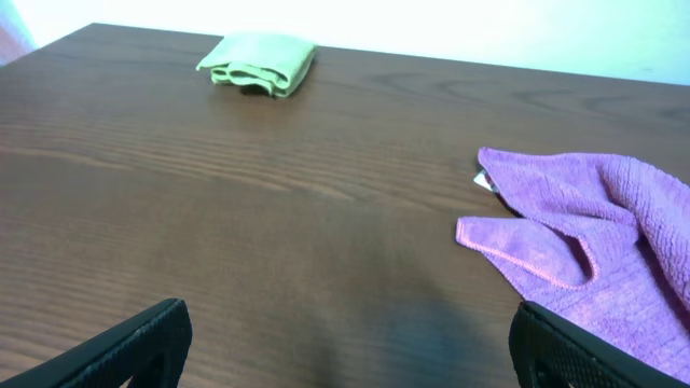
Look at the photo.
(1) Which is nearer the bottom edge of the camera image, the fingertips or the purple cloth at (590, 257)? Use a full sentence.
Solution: The fingertips are nearer the bottom of the camera image than the purple cloth at (590, 257).
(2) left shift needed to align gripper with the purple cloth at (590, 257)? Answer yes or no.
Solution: No
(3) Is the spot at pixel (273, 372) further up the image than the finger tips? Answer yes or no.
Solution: No.
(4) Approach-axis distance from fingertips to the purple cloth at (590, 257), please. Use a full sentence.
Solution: Along the gripper's pointing direction, the purple cloth at (590, 257) lies ahead of the fingertips by 14.7 cm.
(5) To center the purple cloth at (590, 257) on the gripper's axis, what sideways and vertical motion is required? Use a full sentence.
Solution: The alignment correction needed for the purple cloth at (590, 257) in the gripper's own frame is 18.6 cm to the right and 8.7 cm down.
